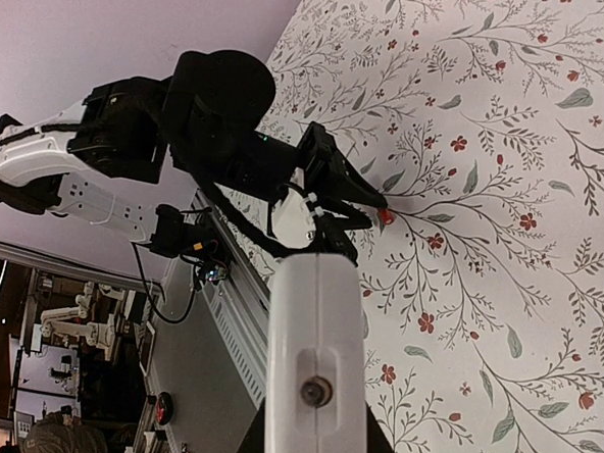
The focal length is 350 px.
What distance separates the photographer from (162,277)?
89.6 cm

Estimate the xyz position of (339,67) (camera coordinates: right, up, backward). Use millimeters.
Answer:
(56, 241, -492)

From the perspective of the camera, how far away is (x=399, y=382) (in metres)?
0.289

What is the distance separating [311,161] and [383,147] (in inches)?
5.32

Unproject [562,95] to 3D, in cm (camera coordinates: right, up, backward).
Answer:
(21.9, 11.1, -22.2)

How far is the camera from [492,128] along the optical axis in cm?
27.5

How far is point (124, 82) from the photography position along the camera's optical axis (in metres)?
0.250

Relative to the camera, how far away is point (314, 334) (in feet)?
0.178

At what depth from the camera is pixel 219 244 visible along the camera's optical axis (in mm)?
645

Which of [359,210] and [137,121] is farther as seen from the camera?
[359,210]

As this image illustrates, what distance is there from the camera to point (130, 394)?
3483 millimetres

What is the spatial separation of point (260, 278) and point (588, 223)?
1.396 feet

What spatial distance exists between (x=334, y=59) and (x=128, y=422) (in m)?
3.902

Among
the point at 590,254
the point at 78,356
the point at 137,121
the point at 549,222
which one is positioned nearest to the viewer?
the point at 590,254

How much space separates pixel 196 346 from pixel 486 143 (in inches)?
23.82

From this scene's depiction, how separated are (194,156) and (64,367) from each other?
4.349 meters

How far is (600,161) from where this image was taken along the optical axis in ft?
0.627

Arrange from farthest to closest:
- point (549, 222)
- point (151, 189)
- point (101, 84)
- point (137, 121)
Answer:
point (151, 189), point (101, 84), point (137, 121), point (549, 222)

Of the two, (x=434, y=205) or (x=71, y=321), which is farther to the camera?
(x=71, y=321)

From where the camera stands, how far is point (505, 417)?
8.03 inches

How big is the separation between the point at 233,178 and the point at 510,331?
0.255 meters

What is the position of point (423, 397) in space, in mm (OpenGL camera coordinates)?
(105, -149, -265)
